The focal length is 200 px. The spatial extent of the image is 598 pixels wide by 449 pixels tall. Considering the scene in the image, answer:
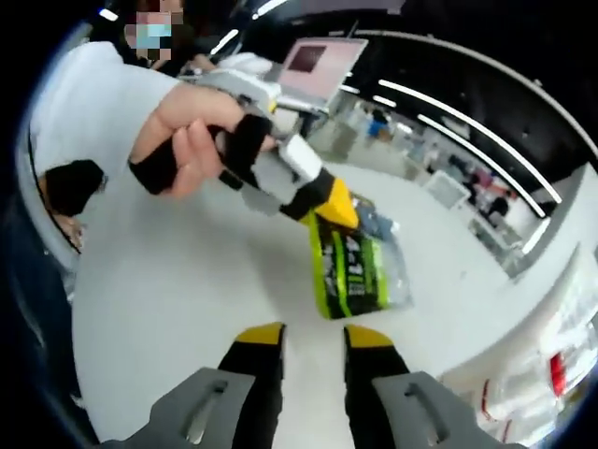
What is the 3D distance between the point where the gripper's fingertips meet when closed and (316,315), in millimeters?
36

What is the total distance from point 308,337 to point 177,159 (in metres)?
0.160

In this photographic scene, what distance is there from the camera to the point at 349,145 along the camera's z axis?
302.9 cm

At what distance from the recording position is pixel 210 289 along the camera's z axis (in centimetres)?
13.9

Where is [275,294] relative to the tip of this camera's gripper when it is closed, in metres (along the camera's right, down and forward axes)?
(-0.042, -0.004, 0.034)

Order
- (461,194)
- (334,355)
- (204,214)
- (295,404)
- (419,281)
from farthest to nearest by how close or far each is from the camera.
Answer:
1. (461,194)
2. (419,281)
3. (204,214)
4. (334,355)
5. (295,404)

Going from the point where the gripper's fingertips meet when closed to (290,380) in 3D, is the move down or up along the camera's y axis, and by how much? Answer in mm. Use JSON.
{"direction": "down", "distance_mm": 45}

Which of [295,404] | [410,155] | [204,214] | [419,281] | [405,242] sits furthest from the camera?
[410,155]

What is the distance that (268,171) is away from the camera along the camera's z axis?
0.414 ft

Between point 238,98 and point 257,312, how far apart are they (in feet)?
0.524

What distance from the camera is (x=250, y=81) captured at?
11.1 cm

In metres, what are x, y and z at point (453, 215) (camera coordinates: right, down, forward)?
(0.698, -0.090, 0.792)

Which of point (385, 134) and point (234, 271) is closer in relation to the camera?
point (234, 271)

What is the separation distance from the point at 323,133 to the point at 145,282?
3497 millimetres

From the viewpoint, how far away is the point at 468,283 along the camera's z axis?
31.8 cm

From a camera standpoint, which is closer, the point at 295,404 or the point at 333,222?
the point at 295,404

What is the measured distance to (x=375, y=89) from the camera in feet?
11.082

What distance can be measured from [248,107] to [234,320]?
0.152 meters

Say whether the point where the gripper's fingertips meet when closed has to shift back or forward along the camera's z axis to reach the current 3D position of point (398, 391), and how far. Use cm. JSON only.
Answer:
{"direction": "back", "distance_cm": 8.2}

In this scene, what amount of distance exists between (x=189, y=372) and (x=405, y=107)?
473.0 cm

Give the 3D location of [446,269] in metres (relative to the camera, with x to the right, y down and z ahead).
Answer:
(0.264, 0.070, 0.320)

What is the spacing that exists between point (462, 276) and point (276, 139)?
43.6cm

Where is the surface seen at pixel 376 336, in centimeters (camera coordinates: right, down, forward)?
(3.3, 5.3, 9.0)

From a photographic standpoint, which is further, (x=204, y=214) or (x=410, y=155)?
(x=410, y=155)

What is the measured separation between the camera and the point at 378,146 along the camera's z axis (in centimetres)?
237.4

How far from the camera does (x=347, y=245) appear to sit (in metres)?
0.158

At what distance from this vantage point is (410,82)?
2859 mm
